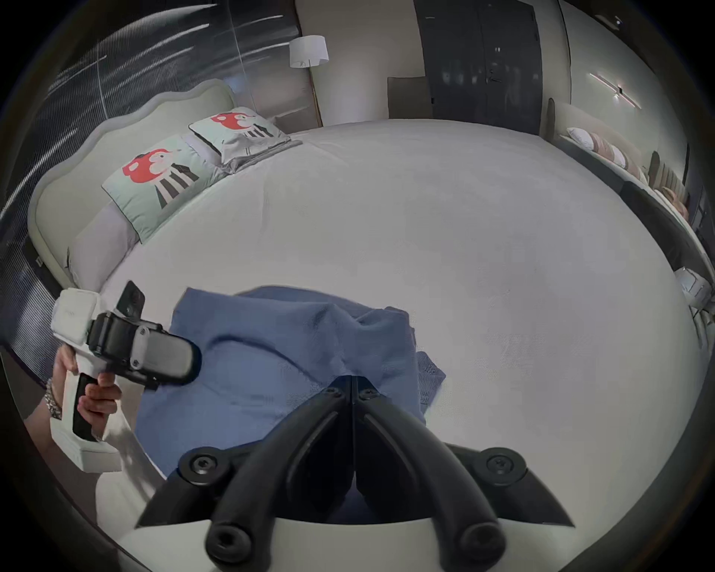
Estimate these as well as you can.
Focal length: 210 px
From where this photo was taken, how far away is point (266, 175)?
Roughly 47.7 cm.
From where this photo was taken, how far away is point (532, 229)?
Roughly 19.7 cm.
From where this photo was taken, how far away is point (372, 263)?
Roughly 19.6 cm.
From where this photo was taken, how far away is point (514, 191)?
Roughly 25.9 cm.
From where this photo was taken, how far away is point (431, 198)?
Roughly 26.0 cm.
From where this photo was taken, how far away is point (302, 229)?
Roughly 25.5 cm.
